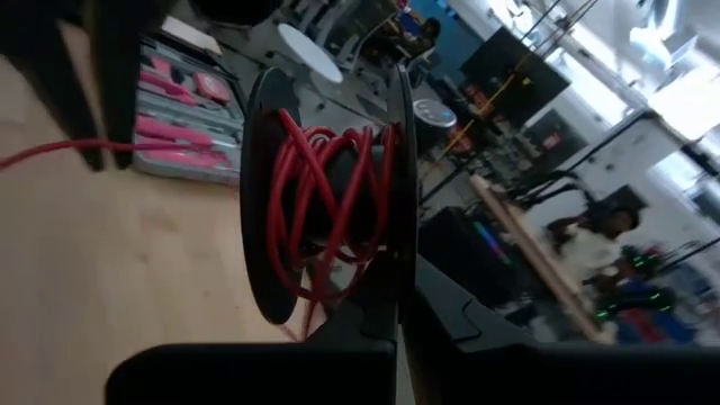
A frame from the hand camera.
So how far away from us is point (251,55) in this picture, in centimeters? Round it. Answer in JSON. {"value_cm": 295}
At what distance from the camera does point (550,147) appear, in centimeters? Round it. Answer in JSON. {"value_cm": 427}
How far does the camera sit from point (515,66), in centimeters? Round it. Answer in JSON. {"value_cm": 231}
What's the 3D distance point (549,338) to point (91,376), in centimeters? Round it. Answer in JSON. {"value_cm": 258}
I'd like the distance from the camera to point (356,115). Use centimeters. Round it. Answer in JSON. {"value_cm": 388}
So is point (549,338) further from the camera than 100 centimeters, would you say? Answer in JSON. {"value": true}
